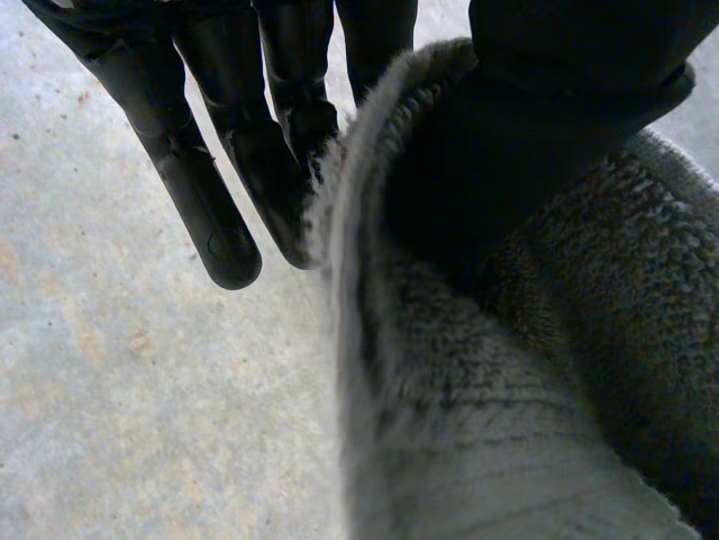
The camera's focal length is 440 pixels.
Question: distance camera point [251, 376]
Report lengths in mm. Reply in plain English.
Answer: I'd estimate 650 mm.

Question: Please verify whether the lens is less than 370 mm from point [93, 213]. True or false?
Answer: false

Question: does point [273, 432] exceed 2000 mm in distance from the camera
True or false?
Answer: false

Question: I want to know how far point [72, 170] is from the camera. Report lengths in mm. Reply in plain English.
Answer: Depth: 628 mm.

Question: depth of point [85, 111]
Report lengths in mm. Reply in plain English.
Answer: Close to 650 mm.

